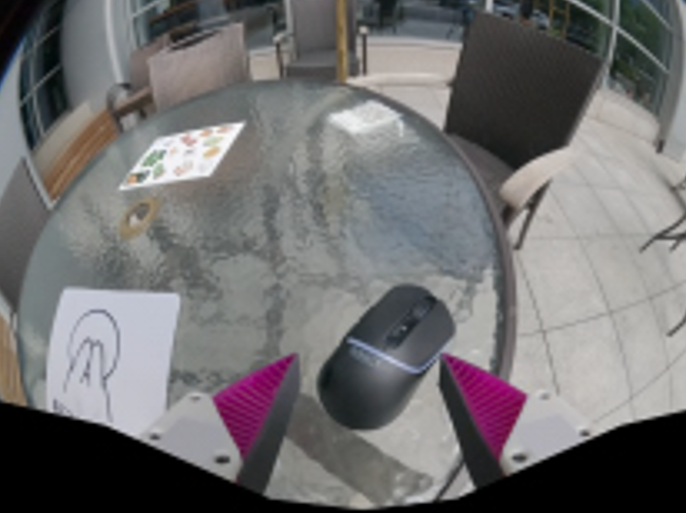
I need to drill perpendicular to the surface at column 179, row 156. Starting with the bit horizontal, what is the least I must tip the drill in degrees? 90 degrees
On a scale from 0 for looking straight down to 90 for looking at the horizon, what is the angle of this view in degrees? 36 degrees
